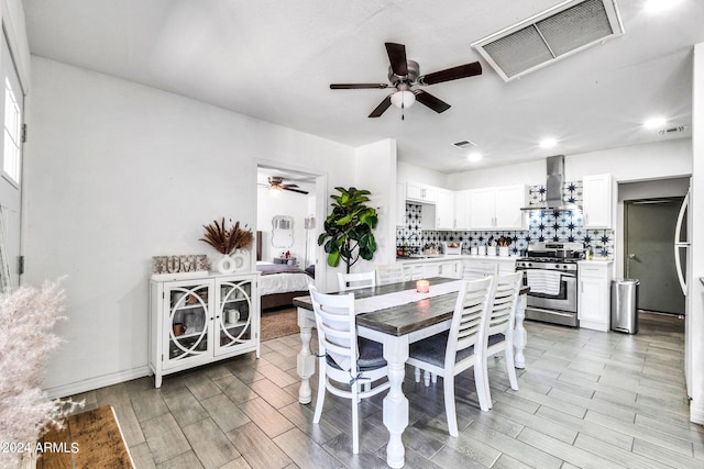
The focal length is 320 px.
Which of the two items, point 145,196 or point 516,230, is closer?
point 145,196

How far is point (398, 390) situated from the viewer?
1773 millimetres

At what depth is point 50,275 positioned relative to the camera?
2439 millimetres

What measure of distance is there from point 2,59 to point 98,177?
48.3 inches

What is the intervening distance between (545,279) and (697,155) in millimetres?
2752

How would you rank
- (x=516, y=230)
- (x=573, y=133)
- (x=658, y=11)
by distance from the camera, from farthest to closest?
1. (x=516, y=230)
2. (x=573, y=133)
3. (x=658, y=11)

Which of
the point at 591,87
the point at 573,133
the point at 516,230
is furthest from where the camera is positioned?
the point at 516,230

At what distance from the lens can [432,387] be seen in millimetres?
2623

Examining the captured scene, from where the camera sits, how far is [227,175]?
11.0 ft

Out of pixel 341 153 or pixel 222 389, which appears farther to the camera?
pixel 341 153

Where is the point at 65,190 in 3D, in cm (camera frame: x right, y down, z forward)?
(-225, -35, 250)

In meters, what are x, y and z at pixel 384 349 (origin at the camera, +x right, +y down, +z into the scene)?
(0.18, 0.65, 1.80)

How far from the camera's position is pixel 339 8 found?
74.2 inches

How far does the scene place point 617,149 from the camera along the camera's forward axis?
4.61 meters

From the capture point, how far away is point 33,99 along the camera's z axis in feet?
7.81

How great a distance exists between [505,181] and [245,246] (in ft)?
15.3

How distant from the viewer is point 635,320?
4129 millimetres

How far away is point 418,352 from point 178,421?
5.54ft

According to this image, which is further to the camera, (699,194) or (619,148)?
(619,148)

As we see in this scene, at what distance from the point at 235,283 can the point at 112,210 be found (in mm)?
1200

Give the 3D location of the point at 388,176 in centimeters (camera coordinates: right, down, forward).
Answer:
(50, -78, 428)

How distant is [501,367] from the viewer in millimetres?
3039

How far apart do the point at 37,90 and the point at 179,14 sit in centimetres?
140
